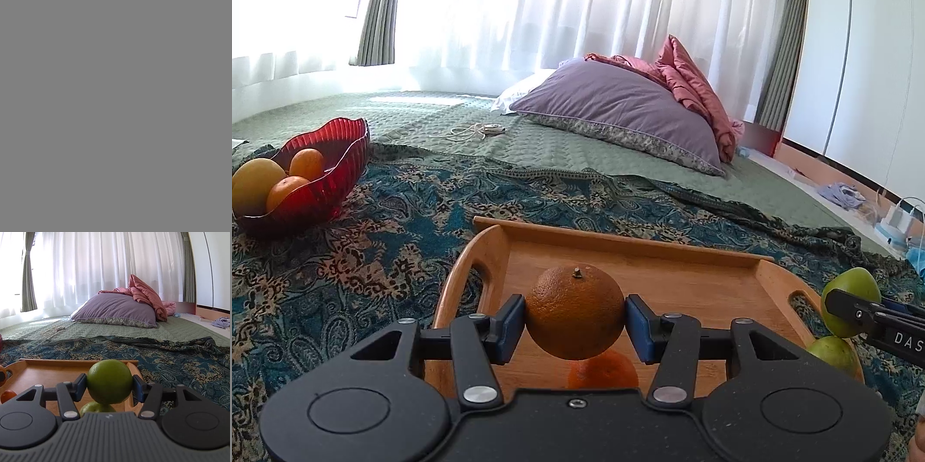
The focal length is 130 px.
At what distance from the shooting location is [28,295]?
1.37 m

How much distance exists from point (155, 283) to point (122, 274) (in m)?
0.45

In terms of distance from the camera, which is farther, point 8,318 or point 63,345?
point 8,318

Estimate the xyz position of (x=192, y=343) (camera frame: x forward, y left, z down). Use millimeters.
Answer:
(446, -300, -13)

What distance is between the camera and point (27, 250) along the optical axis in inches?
44.93

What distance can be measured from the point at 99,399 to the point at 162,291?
169.6 centimetres

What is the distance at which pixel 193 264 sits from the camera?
124.1cm

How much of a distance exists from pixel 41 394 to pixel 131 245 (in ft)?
6.00

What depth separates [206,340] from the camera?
41.6 centimetres

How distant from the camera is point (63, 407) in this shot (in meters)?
0.06

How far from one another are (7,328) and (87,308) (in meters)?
1.06

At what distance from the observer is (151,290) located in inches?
43.22

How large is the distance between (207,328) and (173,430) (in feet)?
3.09

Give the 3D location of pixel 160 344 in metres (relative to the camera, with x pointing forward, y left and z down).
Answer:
(0.493, -0.175, -0.008)

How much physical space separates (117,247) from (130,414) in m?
1.79

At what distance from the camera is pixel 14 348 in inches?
20.38

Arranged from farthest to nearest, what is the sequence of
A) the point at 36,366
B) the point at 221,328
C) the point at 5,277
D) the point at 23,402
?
the point at 5,277, the point at 221,328, the point at 36,366, the point at 23,402

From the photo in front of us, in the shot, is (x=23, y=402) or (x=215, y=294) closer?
(x=23, y=402)

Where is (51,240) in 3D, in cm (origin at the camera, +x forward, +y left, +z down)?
(123.0, 86.2, -149.0)

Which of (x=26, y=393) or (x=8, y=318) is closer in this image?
(x=26, y=393)

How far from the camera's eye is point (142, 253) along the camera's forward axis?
136.3cm

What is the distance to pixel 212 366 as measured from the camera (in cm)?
32.3

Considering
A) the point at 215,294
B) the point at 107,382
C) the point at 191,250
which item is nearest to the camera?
the point at 107,382
